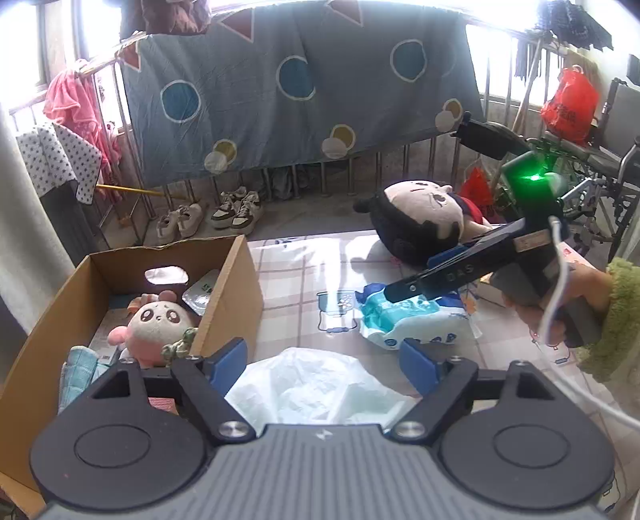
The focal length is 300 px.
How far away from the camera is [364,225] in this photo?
4.430 feet

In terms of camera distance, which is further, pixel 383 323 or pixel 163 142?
pixel 163 142

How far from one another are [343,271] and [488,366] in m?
0.251

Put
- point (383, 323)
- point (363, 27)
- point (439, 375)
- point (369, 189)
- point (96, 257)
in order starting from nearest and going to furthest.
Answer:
point (439, 375) < point (383, 323) < point (96, 257) < point (363, 27) < point (369, 189)

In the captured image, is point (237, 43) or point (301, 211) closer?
point (237, 43)

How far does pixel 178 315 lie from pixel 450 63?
1.527m

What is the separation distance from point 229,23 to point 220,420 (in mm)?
1513

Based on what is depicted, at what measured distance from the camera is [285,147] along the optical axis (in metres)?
1.365

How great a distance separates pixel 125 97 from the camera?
110.6cm

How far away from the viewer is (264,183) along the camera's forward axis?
1.529 metres

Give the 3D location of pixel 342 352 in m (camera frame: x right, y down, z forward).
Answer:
(0.024, 0.095, 0.345)

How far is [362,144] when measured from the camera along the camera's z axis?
1.367 m

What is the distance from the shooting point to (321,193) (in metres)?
1.590

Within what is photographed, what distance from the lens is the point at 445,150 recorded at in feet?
4.761

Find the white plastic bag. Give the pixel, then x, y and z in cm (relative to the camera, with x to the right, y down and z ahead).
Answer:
(312, 388), at (-0.7, 7.7, 18.8)

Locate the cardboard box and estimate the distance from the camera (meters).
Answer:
(236, 288), 0.322 meters

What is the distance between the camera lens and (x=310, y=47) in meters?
1.051

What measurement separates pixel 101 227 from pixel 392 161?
162.4 centimetres

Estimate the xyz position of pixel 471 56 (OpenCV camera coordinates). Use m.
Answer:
(0.734, -1.066, 1.048)
